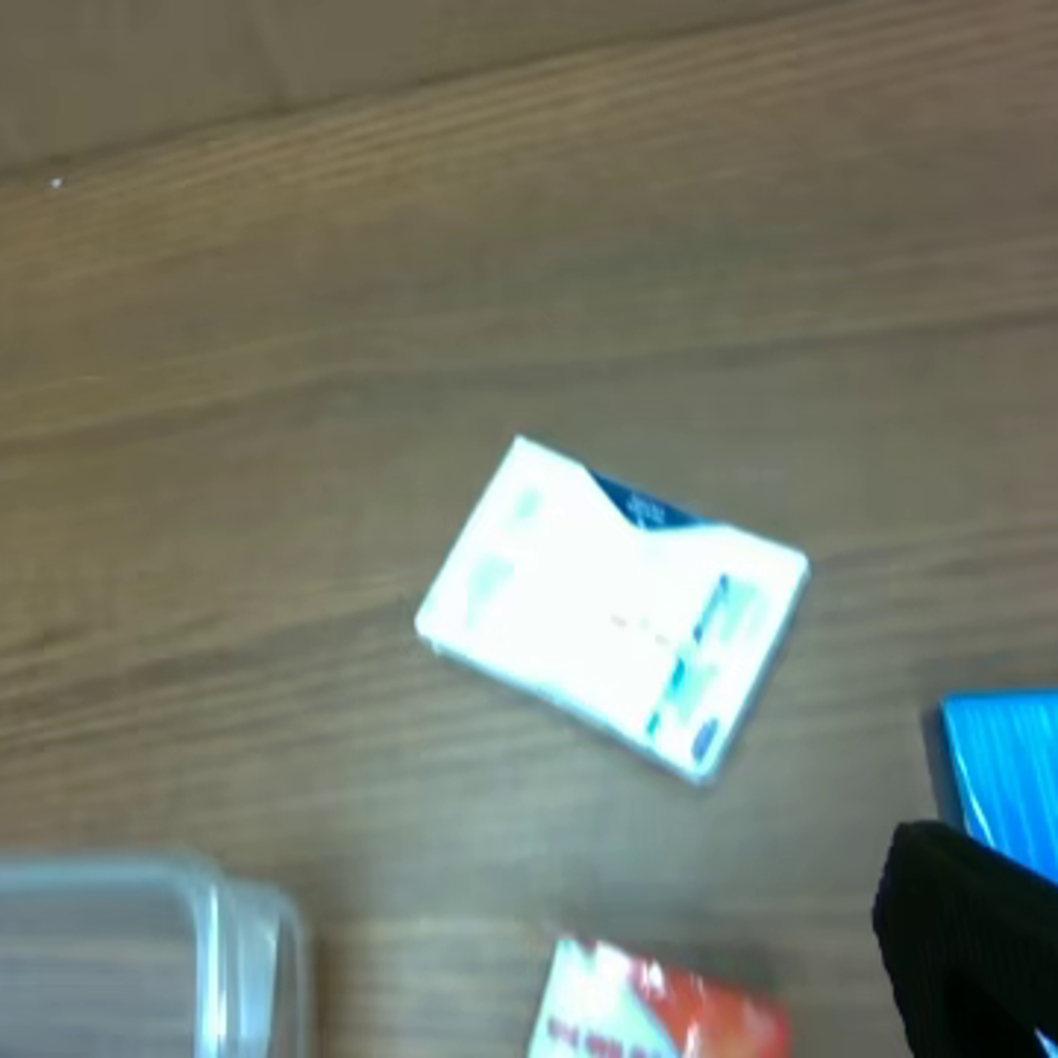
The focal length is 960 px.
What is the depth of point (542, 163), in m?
0.432
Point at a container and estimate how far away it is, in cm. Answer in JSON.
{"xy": [136, 953], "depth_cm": 35.0}
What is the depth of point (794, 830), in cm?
31.8
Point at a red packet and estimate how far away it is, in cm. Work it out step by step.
Location: (633, 1009)
Opposite edges: (545, 997), (753, 997)
Span in the image = 753 - 545 = 208 px
Actual span ~ 6.1 cm
Distance from the camera = focal length * actual span / span in the image = 960 * 6.1 / 208 = 28.2 cm
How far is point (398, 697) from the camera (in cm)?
36.2
